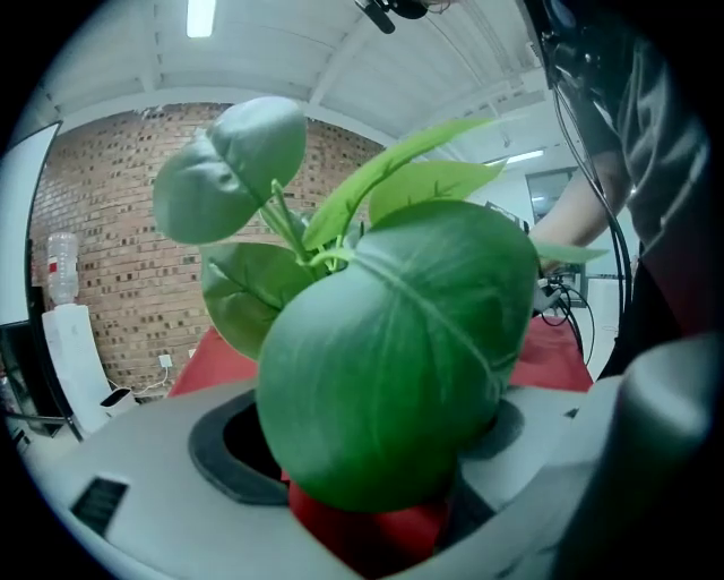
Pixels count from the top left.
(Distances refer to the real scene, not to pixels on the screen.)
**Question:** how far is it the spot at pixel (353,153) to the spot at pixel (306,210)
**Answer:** 1.07 m

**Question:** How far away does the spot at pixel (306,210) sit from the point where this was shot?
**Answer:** 1.54 m

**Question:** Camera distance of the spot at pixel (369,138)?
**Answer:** 2.00 m

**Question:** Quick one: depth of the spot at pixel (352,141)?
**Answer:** 1.84 m

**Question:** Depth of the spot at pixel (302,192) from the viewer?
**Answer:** 1.52 m

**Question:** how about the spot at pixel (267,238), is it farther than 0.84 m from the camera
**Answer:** yes

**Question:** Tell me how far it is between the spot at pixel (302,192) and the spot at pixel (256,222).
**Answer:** 0.54 m

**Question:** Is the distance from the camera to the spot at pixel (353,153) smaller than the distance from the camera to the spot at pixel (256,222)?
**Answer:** no

